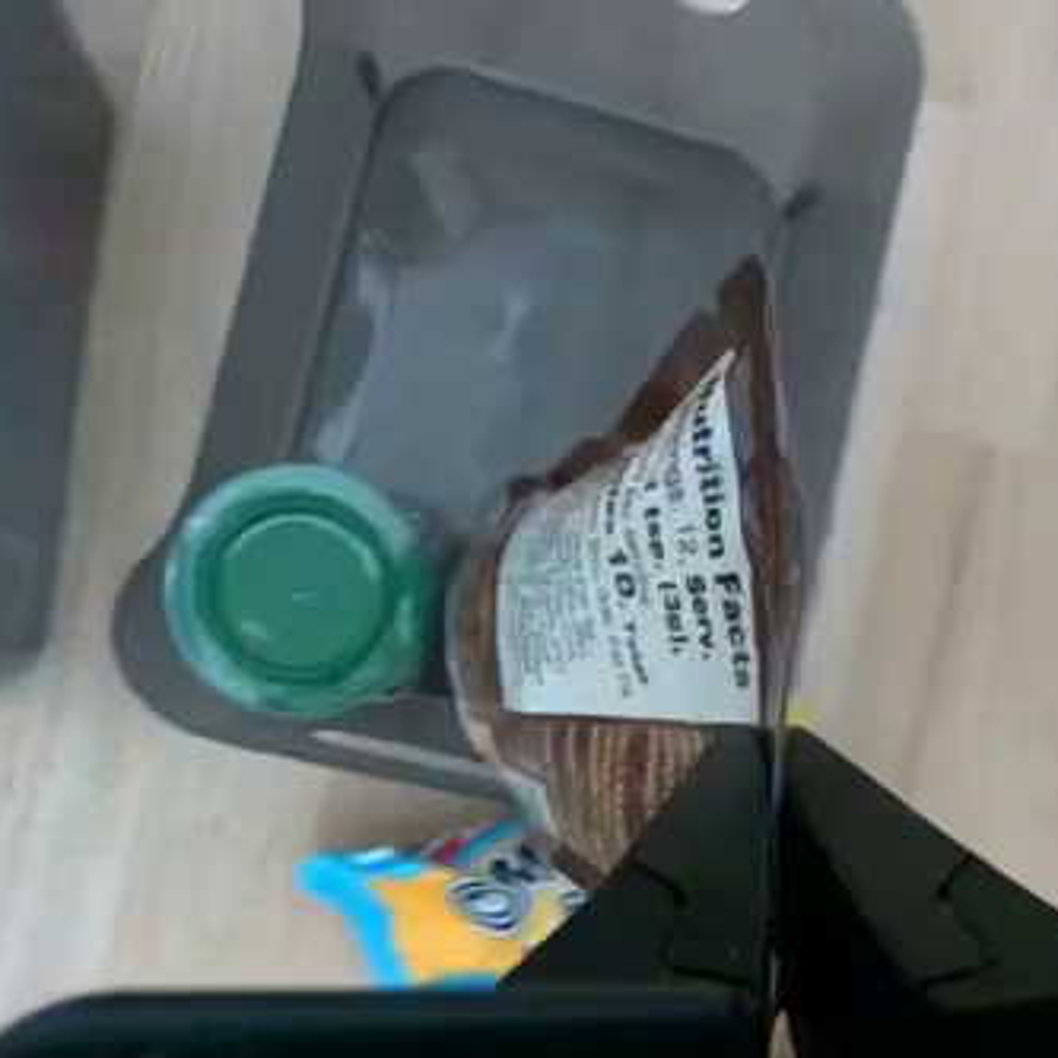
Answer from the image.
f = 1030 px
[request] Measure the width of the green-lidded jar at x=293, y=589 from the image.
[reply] Just about 46 mm.
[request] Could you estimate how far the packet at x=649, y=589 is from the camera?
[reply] Its depth is about 119 mm.
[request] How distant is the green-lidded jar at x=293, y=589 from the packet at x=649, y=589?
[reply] Looks like 85 mm.
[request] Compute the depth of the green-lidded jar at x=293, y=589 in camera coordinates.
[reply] The depth is 177 mm.
